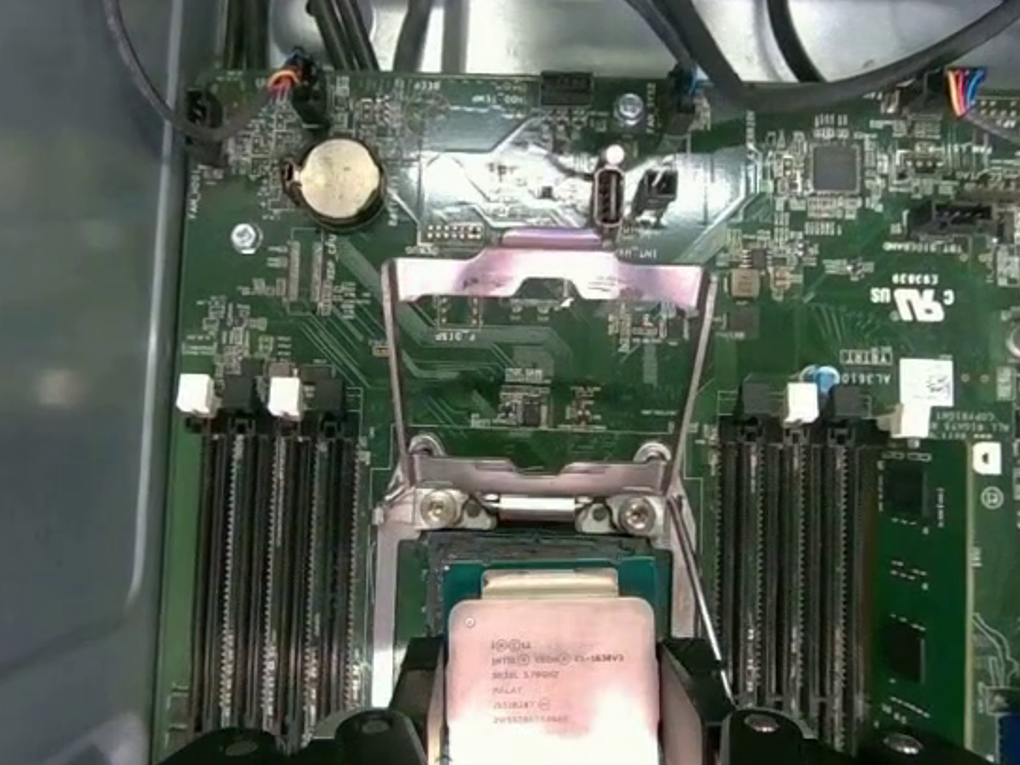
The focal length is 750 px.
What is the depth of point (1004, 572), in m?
0.18
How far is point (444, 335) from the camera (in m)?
0.18
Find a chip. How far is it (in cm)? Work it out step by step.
Position in the image: (836, 162)
Edge pixels: (834, 145), (834, 192)
Span in pixels = 192 - 145 = 47 px
Physical span: about 1.2 cm
Depth = focal length * physical span / span in pixels = 750 * 1.2 / 47 = 19.1 cm
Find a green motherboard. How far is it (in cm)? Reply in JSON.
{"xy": [902, 542], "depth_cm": 16.1}
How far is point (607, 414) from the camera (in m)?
0.18
